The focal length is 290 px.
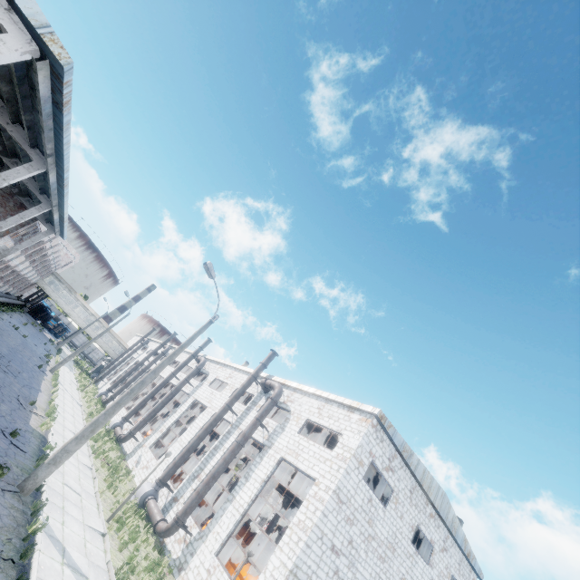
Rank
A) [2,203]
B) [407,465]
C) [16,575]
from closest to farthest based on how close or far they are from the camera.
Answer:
[16,575] < [407,465] < [2,203]

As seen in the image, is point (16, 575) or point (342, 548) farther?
point (342, 548)

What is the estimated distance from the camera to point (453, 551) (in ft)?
64.3

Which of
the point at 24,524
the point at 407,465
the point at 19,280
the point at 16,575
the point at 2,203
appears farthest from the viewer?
the point at 19,280

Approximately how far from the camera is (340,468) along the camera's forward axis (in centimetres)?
1382

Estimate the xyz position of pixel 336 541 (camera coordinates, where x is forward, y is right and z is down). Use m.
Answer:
(13.12, 2.11, 11.38)

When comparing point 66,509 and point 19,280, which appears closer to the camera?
point 66,509

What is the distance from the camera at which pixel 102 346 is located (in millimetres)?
56438

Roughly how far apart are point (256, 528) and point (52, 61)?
74.7 m

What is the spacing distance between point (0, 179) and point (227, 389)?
19914 mm

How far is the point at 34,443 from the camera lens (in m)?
13.4

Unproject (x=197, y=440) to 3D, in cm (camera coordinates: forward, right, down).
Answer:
(1964, -629, 1022)

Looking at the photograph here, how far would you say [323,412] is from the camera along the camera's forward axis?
17281 millimetres

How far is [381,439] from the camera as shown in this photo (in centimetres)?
1550

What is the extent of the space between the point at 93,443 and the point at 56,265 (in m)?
38.9

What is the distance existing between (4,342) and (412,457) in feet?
104

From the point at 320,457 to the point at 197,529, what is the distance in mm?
7609

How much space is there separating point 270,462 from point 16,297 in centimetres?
5175

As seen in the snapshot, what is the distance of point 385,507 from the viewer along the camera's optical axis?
15445mm

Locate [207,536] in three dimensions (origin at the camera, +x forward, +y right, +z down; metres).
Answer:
(14.62, -4.14, 12.41)

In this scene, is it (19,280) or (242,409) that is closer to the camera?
(242,409)

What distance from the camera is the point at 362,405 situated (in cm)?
1589

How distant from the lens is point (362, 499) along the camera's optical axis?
14.4 m
